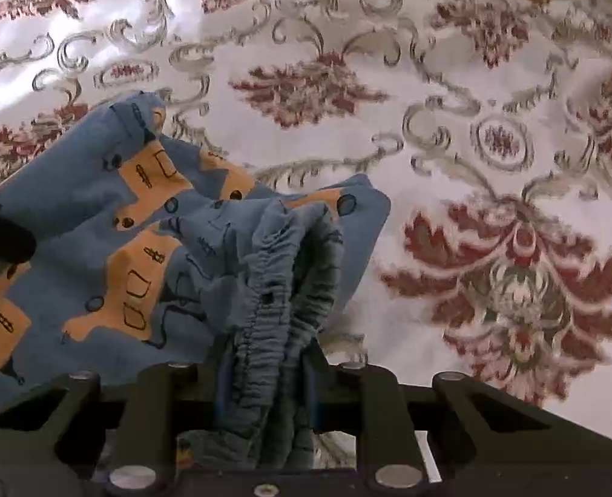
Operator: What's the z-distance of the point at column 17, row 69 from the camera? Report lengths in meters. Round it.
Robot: Looks like 0.38 m.
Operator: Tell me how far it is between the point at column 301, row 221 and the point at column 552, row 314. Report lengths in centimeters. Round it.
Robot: My estimate is 19 cm.
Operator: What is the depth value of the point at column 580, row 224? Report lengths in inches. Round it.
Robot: 11 in, roughly.
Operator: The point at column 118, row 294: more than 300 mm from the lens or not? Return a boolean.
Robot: false
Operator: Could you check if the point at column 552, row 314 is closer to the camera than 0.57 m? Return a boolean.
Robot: true
